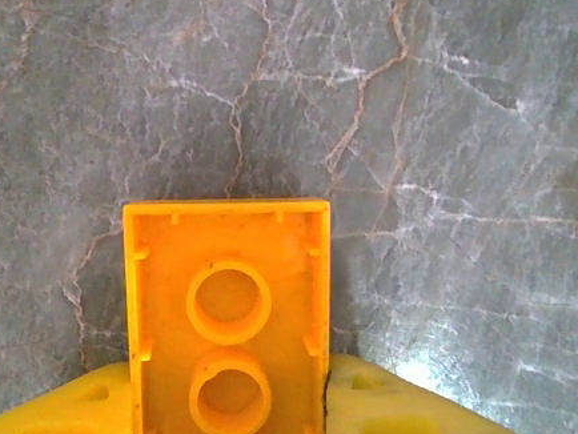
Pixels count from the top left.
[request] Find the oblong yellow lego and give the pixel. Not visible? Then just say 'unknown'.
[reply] (227, 301)
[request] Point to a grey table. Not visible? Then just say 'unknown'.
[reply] (450, 75)
